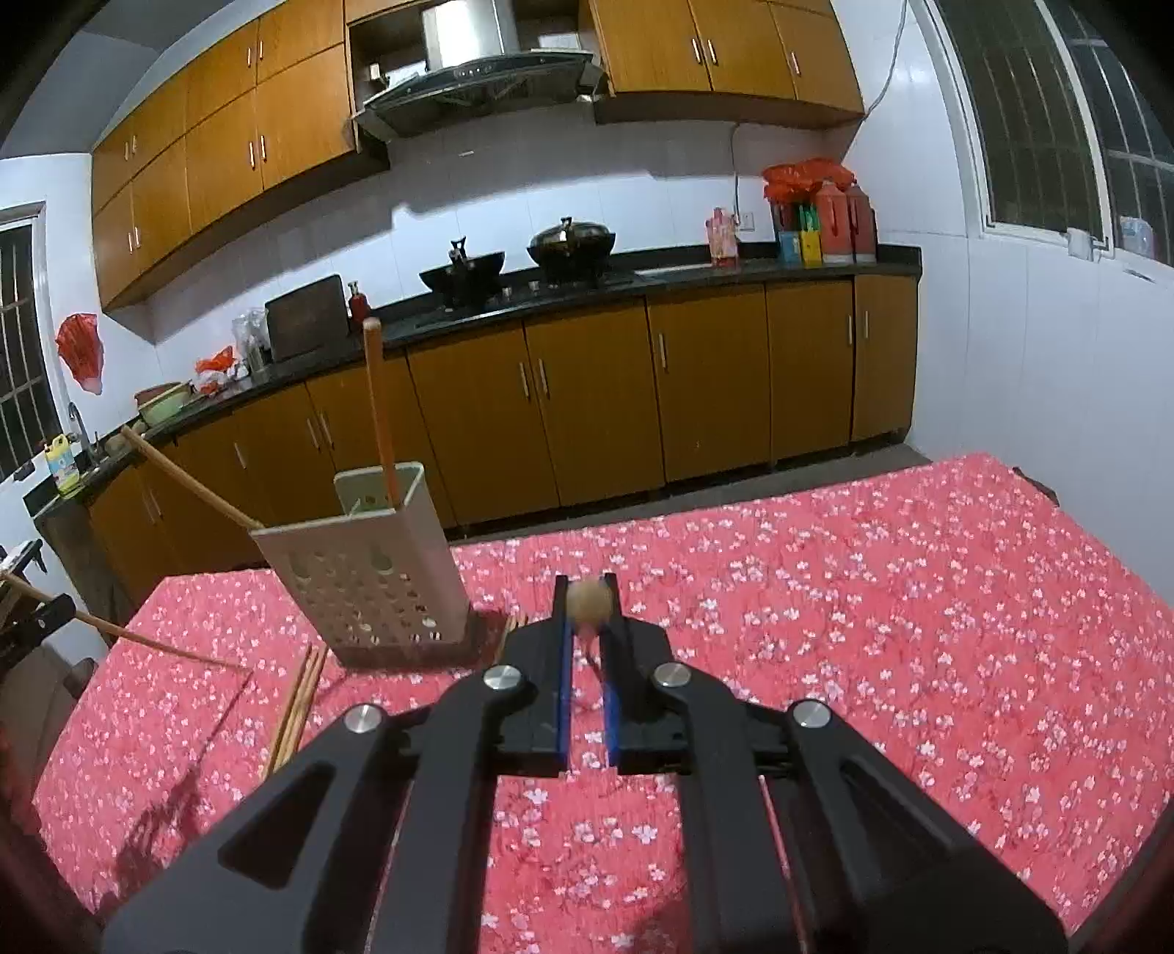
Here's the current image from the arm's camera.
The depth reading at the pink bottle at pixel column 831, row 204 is 134 cm.
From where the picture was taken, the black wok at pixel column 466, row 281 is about 139 cm away.
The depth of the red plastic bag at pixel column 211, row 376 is 156 cm.
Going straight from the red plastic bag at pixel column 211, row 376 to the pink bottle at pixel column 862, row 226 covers 300 cm.
